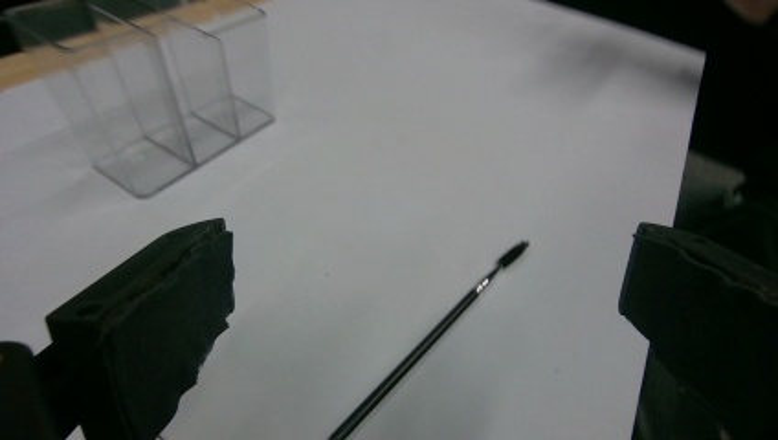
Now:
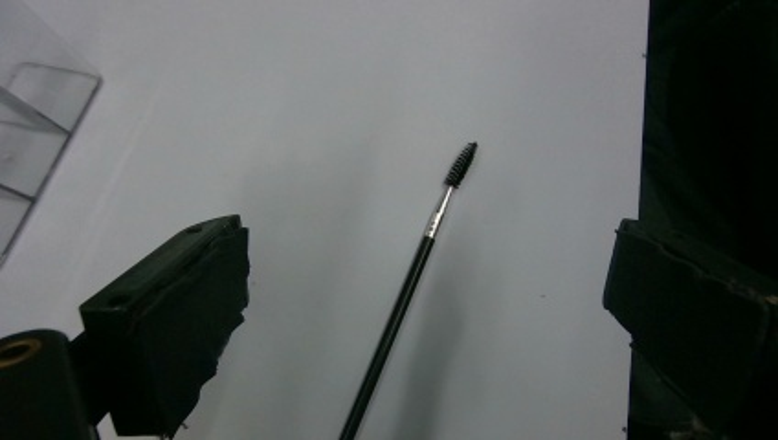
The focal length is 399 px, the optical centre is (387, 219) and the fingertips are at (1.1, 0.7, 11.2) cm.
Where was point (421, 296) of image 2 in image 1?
[451, 336]
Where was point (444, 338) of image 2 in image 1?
[457, 384]
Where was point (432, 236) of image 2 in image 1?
[478, 292]
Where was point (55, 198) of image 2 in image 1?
[209, 172]
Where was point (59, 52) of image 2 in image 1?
[262, 92]
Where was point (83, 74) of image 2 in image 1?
[264, 112]
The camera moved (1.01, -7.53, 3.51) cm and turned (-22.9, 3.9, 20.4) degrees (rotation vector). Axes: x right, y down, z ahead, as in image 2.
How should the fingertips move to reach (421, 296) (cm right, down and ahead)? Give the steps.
Same point in image 1: (451, 336)
Lens distortion: small
With the camera's turn undone = (451, 336) rotated by (22.9, -3.9, -20.4) degrees = (430, 152)
Shift in y = 152 − 296 = -144 px
Pixels from centre = 152 − 219 = -67 px
Depth = (focal length × move down − pixels from centre × move ahead) / shift = (399 × (-7.53) − (-67) × 3.51) / (-144) = (-3004.47 − (-235.17)) / (-144) = -2769.3 / (-144) = 19.2 cm
Right of the camera = (x − centre x) × depth / focal length = (421 − 387) × 19.2 / 399 = 1.6 cm
Down from the camera = (y − centre y) × depth / focal length = (296 − 219) × 19.2 / 399 = 3.7 cm
From the fingertips = (right, down, depth) − fingertips = (1.6, 3.7, 19.2) − (1.1, 0.7, 11.2) = (0.5, 3.0, 8.0) cm
Would closing now pinch that exact spot? no
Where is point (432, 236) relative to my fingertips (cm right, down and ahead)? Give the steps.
Same point in image 1: (478, 292)
Lens distortion: small
With the camera's turn undone = (478, 292) rotated by (22.9, -3.9, -20.4) degrees = (443, 101)
Shift in y = 101 − 236 = -135 px
Pixels from centre = 101 − 219 = -118 px
Depth = (focal length × move down − pixels from centre × move ahead) / shift = (399 × (-7.53) − (-118) × 3.51) / (-135) = (-3004.47 − (-414.18)) / (-135) = -2590.29 / (-135) = 19.2 cm
Right of the camera = (x − centre x) × depth / focal length = (432 − 387) × 19.2 / 399 = 2.2 cm
Down from the camera = (y − centre y) × depth / focal length = (236 − 219) × 19.2 / 399 = 0.8 cm
From the fingertips = (right, down, depth) − fingertips = (2.2, 0.8, 19.2) − (1.1, 0.7, 11.2) = (1.1, 0.1, 8.0) cm
Would closing now pinch that exact spot? no
